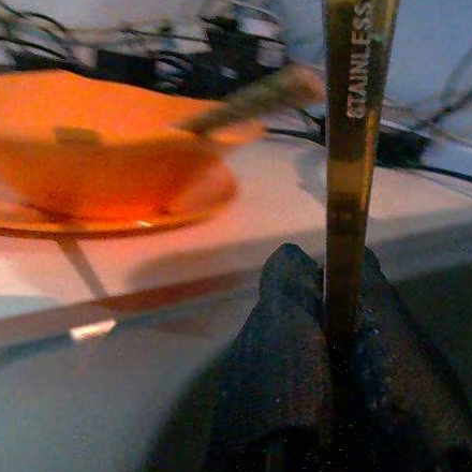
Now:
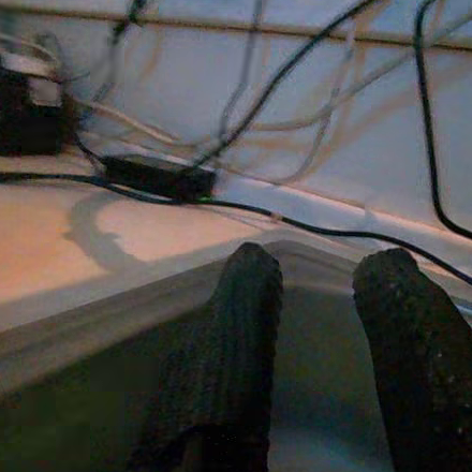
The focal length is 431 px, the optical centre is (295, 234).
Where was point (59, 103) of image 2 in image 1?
[283, 64]
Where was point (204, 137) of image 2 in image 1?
[422, 102]
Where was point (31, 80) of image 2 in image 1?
[260, 43]
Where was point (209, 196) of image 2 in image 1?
[421, 162]
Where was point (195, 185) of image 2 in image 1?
[407, 150]
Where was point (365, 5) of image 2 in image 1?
out of view
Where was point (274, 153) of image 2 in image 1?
out of view
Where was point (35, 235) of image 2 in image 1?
[274, 183]
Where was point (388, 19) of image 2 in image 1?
out of view
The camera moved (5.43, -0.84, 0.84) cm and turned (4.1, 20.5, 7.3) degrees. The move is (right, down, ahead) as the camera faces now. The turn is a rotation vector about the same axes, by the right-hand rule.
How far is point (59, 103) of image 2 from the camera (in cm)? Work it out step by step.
Same point in image 1: (283, 64)
Lens distortion: small
Without the rotation = (283, 64) rotated by (-4.1, -20.5, -7.3) degrees = (101, 99)
Parallax in x = 101 − 59 = 42 px
Pixels from centre = 101 − 295 = -194 px
Depth = (focal length × move right − pixels from centre × move ahead) ÷ parallax = (431 × 5.43 − (-194) × 0.84) ÷ 42 = (2340.33 − (-162.96)) ÷ 42 = 2503.29 ÷ 42 = 59.6 cm
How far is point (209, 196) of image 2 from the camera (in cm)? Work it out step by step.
Same point in image 1: (421, 162)
Lens distortion: small
Without the rotation = (421, 162) rotated by (-4.1, -20.5, -7.3) degrees = (256, 190)
Parallax in x = 256 − 209 = 47 px
Pixels from centre = 256 − 295 = -39 px
Depth = (focal length × move right − pixels from centre × move ahead) ÷ parallax = (431 × 5.43 − (-39) × 0.84) ÷ 47 = (2340.33 − (-32.76)) ÷ 47 = 2373.09 ÷ 47 = 50.5 cm
